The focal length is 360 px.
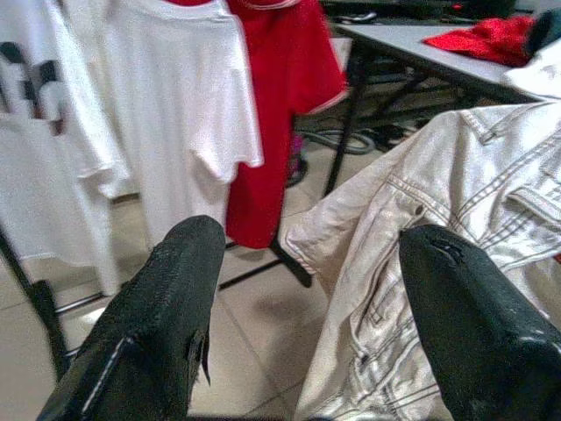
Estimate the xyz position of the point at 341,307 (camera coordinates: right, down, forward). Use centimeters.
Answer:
(6.5, 11.1, 40.3)

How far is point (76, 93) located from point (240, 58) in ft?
0.776

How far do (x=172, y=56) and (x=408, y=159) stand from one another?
0.446 metres

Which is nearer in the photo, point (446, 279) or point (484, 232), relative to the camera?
point (446, 279)

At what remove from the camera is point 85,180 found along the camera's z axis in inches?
21.90

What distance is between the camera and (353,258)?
1.343ft

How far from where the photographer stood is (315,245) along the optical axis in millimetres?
533

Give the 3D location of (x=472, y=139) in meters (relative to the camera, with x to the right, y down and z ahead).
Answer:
(0.187, -0.069, 0.356)

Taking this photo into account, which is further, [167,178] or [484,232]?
[167,178]

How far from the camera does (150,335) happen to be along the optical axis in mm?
58

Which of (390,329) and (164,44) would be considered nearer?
(390,329)

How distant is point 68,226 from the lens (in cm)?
65.8

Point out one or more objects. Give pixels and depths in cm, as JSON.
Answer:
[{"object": "jacket", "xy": [438, 211], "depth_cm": 36.3}]

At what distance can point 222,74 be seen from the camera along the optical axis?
574 mm

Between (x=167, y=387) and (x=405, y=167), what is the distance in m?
0.380

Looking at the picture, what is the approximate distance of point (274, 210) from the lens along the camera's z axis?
894 millimetres

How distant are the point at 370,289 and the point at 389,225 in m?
0.072

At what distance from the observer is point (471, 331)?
0.067 meters
